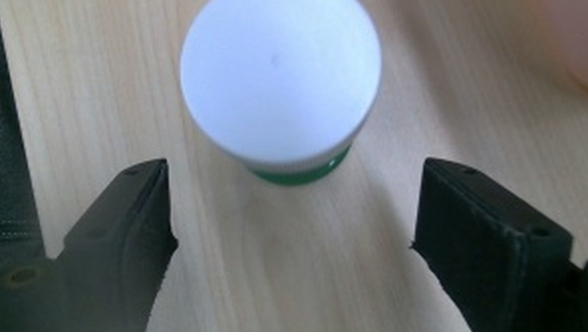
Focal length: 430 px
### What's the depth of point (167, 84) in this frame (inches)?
~5.6 in

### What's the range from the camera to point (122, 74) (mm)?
~144 mm

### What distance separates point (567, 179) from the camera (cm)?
~13.2 cm

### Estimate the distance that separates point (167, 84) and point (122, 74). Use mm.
~17 mm

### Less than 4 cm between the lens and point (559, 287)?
No

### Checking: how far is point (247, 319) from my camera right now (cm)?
~13.1 cm

